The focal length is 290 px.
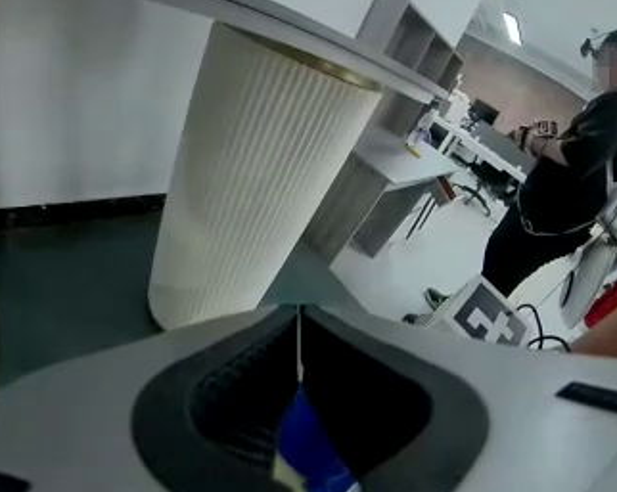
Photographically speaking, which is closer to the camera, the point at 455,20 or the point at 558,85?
the point at 455,20

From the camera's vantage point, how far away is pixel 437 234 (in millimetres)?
2573

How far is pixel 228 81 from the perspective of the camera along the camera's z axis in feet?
0.997

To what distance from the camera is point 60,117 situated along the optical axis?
1.587 feet

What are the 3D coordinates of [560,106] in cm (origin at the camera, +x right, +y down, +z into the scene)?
(403.6, -190.8, 337.6)

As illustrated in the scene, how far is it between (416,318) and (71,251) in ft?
5.185

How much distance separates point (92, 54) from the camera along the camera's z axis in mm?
427

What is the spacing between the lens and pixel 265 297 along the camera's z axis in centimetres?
91.8

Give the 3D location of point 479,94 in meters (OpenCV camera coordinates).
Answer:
(2.965, -2.384, 4.023)

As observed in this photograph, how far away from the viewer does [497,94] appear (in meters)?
3.848

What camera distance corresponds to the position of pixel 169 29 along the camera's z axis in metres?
0.487

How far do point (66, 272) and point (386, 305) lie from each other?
145.9 cm

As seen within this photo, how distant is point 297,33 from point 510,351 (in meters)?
0.211

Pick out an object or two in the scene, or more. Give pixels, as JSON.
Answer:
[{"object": "standing person", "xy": [581, 173]}]

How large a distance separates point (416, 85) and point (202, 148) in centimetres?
29.6

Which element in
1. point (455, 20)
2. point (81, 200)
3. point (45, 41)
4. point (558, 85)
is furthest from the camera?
point (558, 85)

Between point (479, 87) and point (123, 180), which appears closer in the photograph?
point (123, 180)

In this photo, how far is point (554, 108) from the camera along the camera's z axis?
11.223 feet
